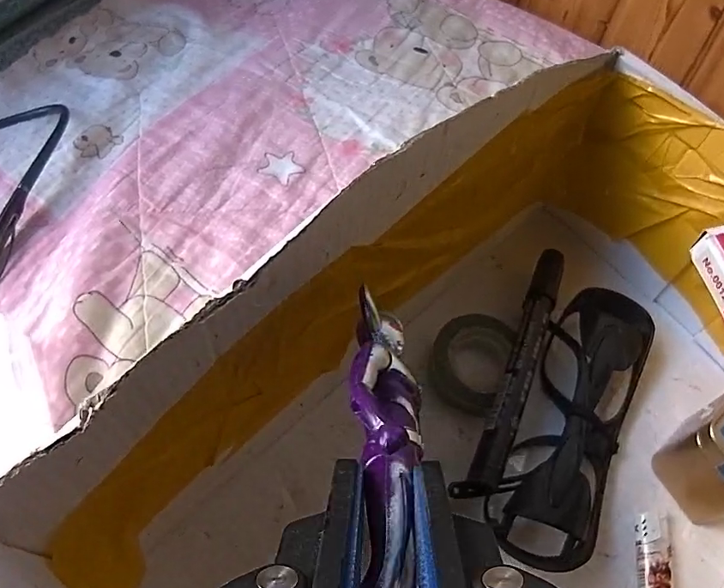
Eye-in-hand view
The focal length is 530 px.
From where this photo was taken, how far away is the spot at (9, 377) in inches? Number only. Answer: 8
Is the distance from the camera to the spot at (440, 146) smaller than the distance from the camera to the spot at (80, 256)? Answer: Yes.
Estimate the camera's range to the spot at (425, 553). [inches] Number only. Answer: 3
Find the distance between the spot at (73, 323) and the camera. [inches] Number only. Answer: 9
